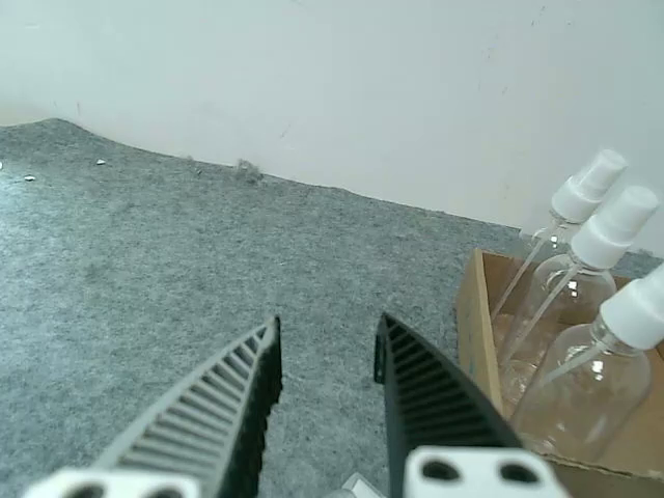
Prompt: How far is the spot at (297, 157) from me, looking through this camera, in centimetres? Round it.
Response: Close to 58 cm.

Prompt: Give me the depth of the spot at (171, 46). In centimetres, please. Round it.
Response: Roughly 54 cm.

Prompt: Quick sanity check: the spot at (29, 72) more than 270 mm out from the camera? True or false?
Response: true

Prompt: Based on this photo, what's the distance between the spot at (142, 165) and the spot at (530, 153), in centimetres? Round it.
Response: Around 44 cm.

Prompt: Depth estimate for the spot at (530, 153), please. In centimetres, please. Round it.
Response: Roughly 51 cm.

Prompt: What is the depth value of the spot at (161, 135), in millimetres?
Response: Approximately 607 mm.

